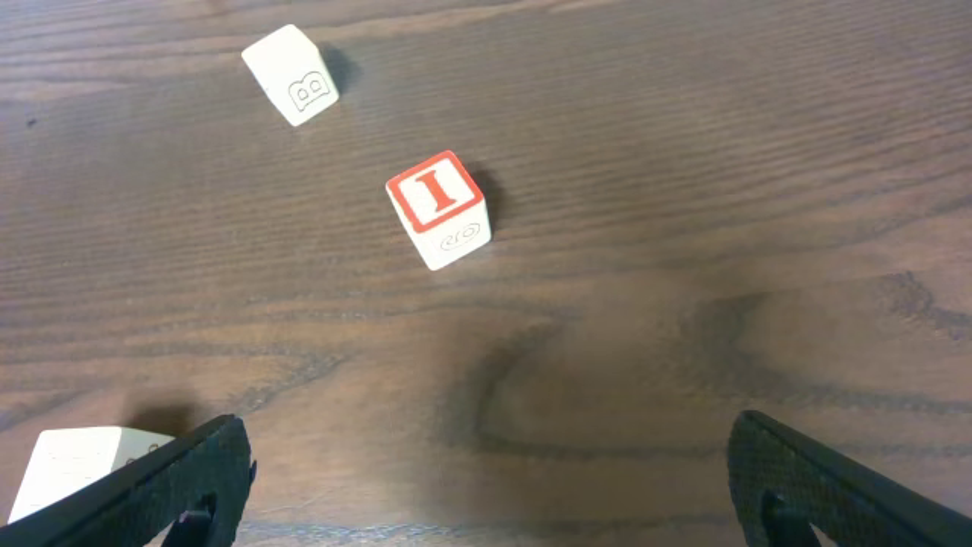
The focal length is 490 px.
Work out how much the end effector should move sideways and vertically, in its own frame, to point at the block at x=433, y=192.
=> The alignment correction needed for the block at x=433, y=192 in the end effector's frame is 0.019 metres to the left and 0.020 metres up.
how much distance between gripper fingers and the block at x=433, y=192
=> The block at x=433, y=192 is located 0.116 metres from the end effector's fingertips.
